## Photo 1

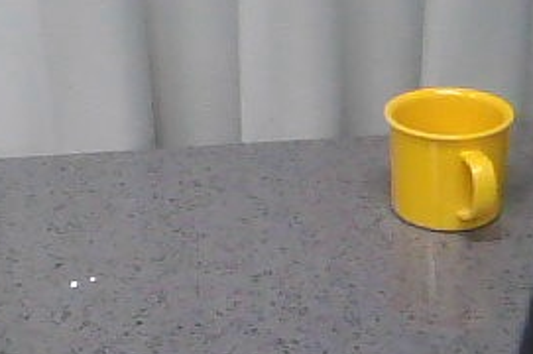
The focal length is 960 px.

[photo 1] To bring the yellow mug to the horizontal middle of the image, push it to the left.
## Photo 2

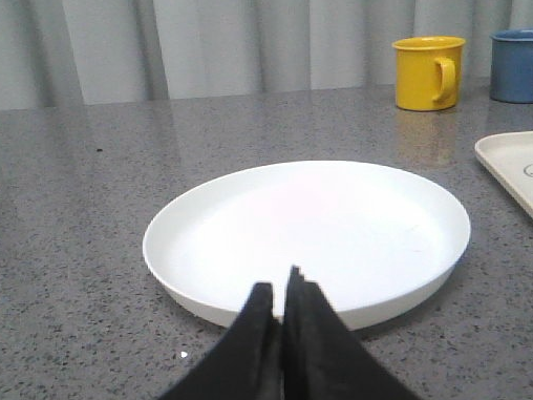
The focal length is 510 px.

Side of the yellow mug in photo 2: right.
